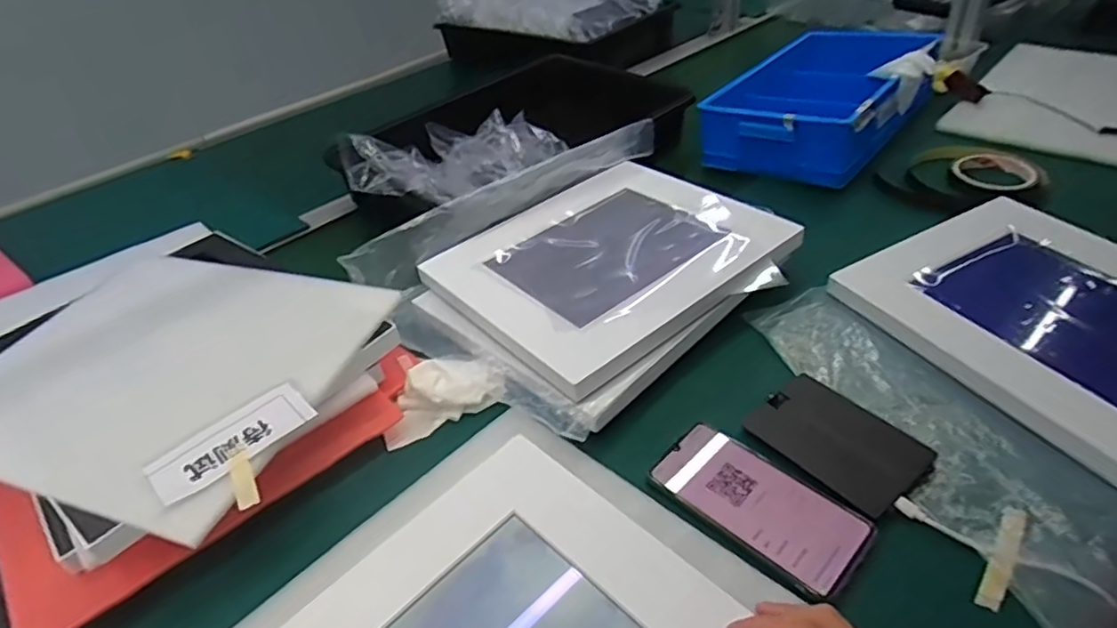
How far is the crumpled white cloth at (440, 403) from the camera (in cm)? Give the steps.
Edge pixels: (384, 435), (502, 379)
Real span across the view ≈ 11.5 cm
Span in pixels = √((502 − 384)² + (435 − 379)²) = 131 px
Focal length ≈ 650 px
Depth = focal length × real span ÷ span in pixels = 650 × 11.5 ÷ 131 = 57.1 cm
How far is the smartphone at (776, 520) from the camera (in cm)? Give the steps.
Edge pixels: (671, 449), (853, 569)
Real span across the view ≈ 15.9 cm
Span in pixels = √((853 − 671)² + (569 − 449)²) = 218 px
Depth = focal length × real span ÷ span in pixels = 650 × 15.9 ÷ 218 = 47.4 cm
